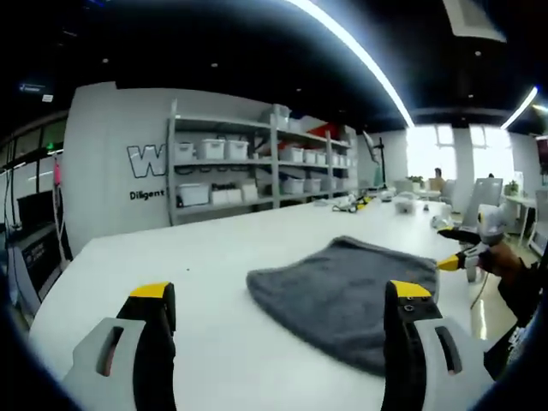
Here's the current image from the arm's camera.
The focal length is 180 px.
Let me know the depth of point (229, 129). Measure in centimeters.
249.8 centimeters
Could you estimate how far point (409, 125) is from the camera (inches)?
149.1 inches
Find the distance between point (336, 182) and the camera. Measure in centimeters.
403.4 centimeters
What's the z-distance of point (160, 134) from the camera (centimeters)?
207.4 centimeters
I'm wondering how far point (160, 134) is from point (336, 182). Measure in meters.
3.644 meters
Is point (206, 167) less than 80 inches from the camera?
no
